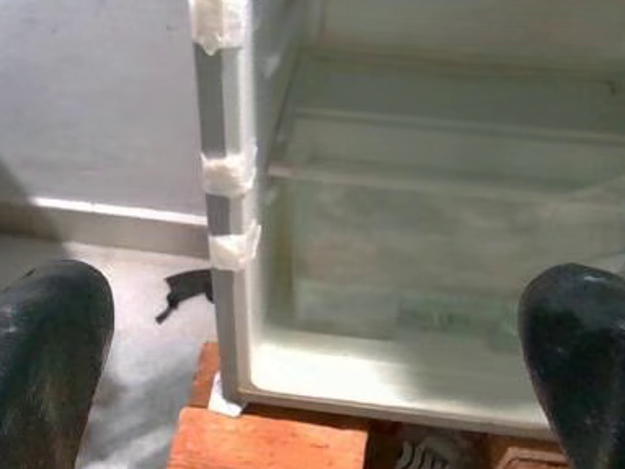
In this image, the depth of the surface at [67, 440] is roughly 0.082 m.
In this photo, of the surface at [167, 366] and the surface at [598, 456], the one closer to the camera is the surface at [598, 456].
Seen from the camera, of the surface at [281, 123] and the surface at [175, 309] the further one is the surface at [175, 309].
